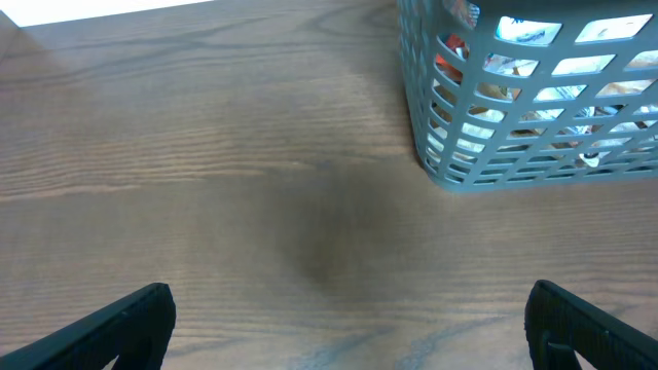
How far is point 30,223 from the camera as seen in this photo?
403 mm

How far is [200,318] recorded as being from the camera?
0.335 meters

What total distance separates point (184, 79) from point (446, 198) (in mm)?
401

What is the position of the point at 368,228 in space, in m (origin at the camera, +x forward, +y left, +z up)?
(0.361, -0.040, -0.047)

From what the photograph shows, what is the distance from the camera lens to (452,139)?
261mm

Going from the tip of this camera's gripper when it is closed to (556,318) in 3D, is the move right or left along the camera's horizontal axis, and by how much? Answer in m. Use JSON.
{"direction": "right", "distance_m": 0.049}

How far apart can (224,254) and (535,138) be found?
1.019 ft

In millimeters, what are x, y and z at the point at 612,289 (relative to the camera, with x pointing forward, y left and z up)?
(312, -266, -98)

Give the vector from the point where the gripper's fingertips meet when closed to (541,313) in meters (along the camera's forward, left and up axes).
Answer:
(-0.019, -0.050, 0.004)

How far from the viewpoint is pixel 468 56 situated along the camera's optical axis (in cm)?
17.8

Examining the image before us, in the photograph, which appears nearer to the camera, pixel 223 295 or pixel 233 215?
pixel 223 295

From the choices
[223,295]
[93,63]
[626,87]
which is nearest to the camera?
[626,87]

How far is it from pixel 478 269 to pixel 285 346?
8.01 inches

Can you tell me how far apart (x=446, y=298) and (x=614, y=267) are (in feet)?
0.543

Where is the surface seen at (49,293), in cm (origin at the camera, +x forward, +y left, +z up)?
(36.2, 30.8, -11.8)

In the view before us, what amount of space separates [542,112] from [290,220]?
25.6cm

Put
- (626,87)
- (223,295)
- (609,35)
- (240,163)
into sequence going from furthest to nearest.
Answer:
1. (240,163)
2. (223,295)
3. (626,87)
4. (609,35)

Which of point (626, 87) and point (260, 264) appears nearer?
point (626, 87)

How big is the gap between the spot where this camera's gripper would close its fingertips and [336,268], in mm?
256

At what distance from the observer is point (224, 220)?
1.250 ft

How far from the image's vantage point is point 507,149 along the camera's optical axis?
0.264m

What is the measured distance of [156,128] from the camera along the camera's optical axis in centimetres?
45.1

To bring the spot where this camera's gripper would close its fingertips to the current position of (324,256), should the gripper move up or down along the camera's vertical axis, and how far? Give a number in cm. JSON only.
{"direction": "down", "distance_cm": 4.1}

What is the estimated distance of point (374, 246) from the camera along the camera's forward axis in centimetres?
35.2

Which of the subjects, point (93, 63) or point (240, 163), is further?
point (93, 63)

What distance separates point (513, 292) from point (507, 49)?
0.812ft

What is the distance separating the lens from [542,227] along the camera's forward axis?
0.344 meters
